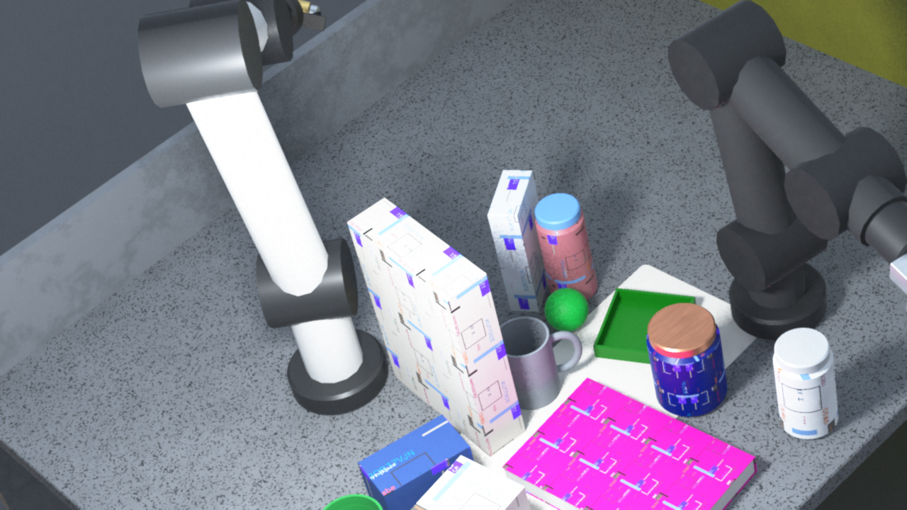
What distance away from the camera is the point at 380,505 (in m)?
2.277

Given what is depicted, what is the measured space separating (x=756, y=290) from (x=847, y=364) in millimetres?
144

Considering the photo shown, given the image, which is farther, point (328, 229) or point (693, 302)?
point (328, 229)

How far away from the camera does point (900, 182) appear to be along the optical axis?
2140 mm

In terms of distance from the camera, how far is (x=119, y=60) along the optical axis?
4.233 m

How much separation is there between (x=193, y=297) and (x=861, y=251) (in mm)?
914

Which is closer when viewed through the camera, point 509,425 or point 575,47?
point 509,425

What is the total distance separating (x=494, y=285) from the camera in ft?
8.406

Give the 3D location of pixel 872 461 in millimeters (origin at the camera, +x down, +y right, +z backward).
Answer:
(327, 663, -3012)

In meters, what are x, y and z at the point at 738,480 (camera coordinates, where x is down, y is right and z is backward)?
(0.263, 0.331, -2.217)

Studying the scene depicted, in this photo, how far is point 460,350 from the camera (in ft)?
7.265

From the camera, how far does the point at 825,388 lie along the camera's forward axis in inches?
86.90

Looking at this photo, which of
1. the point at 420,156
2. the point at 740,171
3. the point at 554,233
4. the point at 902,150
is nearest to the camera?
the point at 740,171

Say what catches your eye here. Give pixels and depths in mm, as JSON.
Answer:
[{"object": "box", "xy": [438, 325], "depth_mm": 2225}, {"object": "mug", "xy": [536, 360], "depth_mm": 2329}]

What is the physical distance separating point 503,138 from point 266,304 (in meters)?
0.593

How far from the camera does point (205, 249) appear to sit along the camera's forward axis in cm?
273.2

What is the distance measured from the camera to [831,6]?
271.2 cm

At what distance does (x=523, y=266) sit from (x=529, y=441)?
0.256 metres
